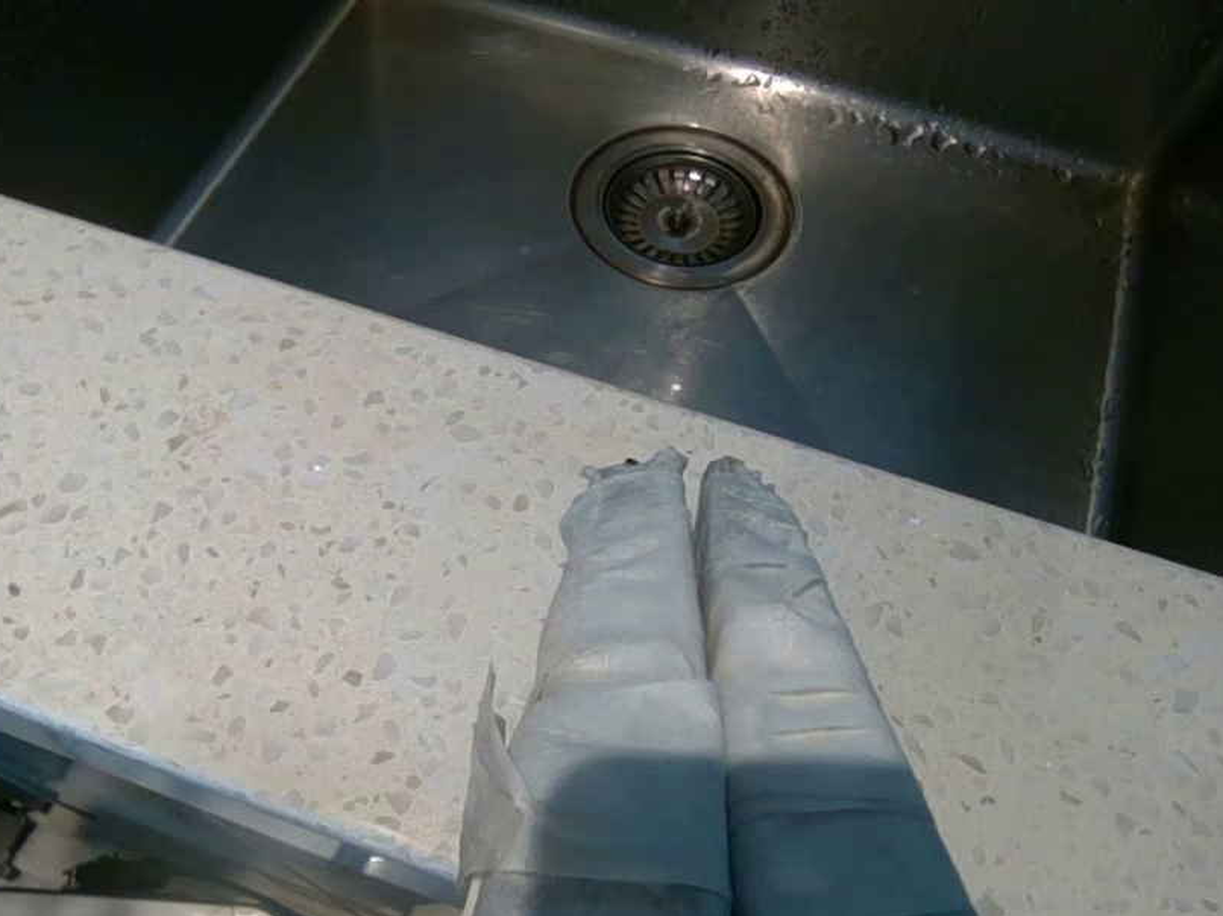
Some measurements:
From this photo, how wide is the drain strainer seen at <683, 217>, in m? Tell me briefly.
The drain strainer seen at <683, 217> measures 0.117 m across.
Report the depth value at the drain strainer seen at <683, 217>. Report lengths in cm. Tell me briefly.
The distance between the lens and the drain strainer seen at <683, 217> is 52.7 cm.
